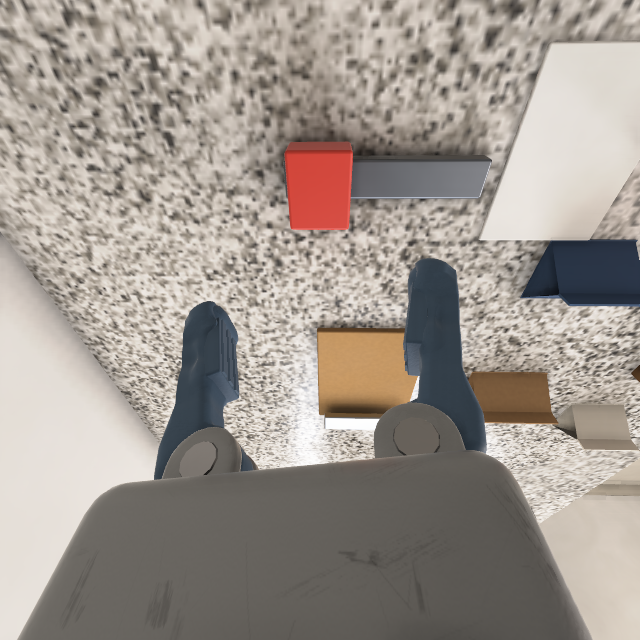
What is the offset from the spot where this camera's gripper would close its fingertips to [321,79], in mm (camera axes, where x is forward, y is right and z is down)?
(59, 2, -140)

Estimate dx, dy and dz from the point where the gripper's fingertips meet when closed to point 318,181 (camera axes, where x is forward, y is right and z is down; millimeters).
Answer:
(58, 1, -77)

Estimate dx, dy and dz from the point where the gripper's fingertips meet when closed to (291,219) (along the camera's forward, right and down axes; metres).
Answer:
(0.074, -0.017, -0.059)

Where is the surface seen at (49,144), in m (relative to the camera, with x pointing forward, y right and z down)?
(0.209, -0.190, -0.124)

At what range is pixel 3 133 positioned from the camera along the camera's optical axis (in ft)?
0.672

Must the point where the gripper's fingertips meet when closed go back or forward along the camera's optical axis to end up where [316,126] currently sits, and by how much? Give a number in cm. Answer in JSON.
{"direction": "forward", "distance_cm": 7.5}

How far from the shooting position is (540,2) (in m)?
0.159

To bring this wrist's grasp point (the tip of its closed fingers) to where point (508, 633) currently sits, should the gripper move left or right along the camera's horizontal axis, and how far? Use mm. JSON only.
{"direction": "right", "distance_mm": 21}

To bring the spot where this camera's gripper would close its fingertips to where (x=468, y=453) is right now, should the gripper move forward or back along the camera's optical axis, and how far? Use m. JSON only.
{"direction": "back", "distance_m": 0.078}

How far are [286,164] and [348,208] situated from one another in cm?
4.6

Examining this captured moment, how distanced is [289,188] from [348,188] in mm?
37

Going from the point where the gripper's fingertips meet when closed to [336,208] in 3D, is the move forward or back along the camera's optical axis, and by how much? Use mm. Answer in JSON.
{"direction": "forward", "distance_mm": 68}

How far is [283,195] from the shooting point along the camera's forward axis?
0.228 m

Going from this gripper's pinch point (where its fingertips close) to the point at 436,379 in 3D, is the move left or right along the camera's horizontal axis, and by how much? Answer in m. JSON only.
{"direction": "right", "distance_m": 0.030}

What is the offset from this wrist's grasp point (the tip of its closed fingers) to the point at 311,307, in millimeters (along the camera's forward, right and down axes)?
(176, -7, -5)

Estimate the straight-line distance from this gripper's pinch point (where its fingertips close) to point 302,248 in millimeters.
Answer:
145

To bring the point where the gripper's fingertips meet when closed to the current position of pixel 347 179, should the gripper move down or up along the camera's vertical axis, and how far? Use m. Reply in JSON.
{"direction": "up", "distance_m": 0.078}

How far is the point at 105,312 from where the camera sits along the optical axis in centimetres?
31.0

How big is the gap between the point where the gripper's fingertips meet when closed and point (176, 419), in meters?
0.066

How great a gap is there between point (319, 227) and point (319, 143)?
0.050 meters
